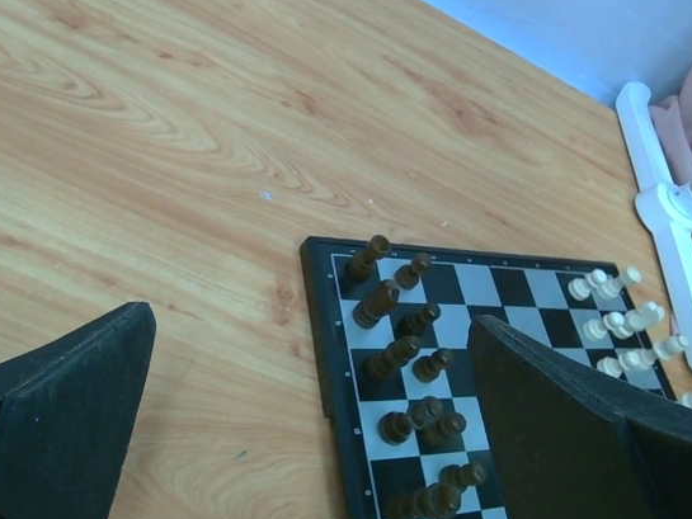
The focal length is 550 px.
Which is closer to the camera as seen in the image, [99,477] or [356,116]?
[99,477]

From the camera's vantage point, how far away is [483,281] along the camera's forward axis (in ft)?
1.303

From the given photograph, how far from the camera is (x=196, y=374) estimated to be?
292mm

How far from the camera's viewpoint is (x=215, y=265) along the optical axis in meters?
0.330

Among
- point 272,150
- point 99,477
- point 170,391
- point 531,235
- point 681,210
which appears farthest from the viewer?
point 681,210

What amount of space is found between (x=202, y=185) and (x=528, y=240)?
0.899 feet

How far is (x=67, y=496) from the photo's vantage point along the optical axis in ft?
0.318

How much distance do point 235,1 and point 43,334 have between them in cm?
33.0

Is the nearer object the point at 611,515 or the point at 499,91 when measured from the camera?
the point at 611,515

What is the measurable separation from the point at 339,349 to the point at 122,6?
1.008 feet

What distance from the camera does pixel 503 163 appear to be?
51.0cm

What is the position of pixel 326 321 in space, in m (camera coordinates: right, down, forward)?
(-0.012, 0.037, 0.326)

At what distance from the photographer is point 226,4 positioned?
0.455 meters

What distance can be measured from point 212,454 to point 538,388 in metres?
0.215

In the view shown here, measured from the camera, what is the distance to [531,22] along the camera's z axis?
61.8 centimetres

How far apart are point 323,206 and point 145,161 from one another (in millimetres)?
124

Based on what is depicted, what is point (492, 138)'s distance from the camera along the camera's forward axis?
0.521 metres

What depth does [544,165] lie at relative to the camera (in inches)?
21.02

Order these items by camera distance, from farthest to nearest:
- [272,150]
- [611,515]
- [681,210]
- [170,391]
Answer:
[681,210], [272,150], [170,391], [611,515]

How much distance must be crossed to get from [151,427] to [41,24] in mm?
287

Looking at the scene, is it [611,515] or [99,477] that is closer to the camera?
[611,515]

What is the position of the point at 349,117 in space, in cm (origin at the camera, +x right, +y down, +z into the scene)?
(0.2, -11.7, 45.0)

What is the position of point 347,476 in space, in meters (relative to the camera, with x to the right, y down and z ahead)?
(0.000, 0.113, 0.285)
